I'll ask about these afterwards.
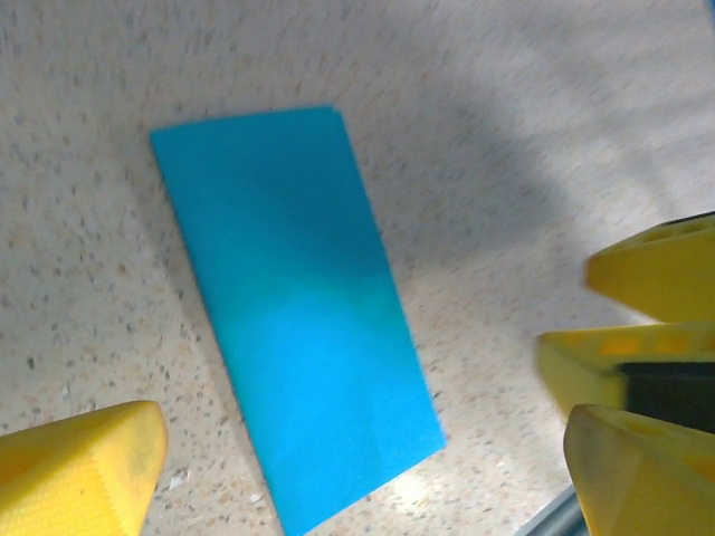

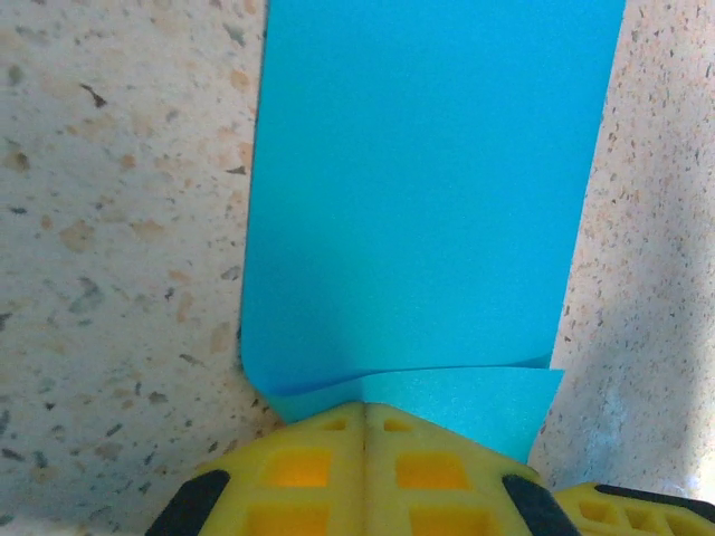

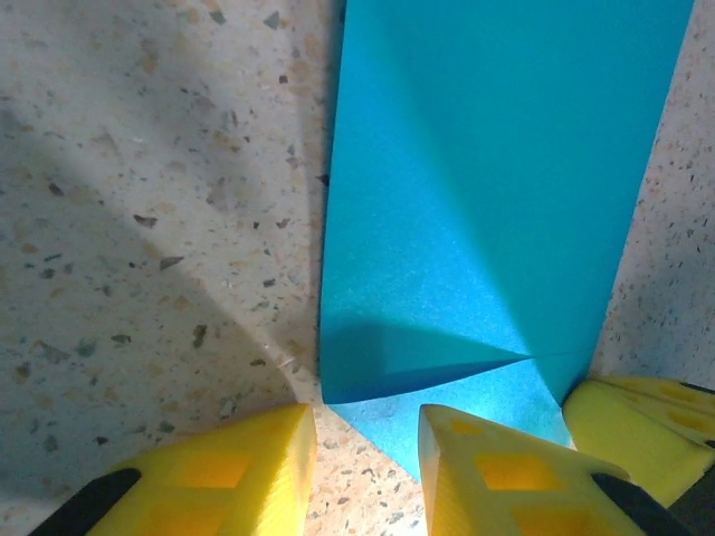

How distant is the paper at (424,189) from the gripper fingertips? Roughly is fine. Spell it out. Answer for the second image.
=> five centimetres
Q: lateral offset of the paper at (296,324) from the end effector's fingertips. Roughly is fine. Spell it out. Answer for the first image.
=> left three centimetres
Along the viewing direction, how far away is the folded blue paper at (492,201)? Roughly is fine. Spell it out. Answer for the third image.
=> ten centimetres
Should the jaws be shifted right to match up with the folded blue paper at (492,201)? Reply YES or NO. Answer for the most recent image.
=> YES
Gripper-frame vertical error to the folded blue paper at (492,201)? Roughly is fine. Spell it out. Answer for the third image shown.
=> up four centimetres
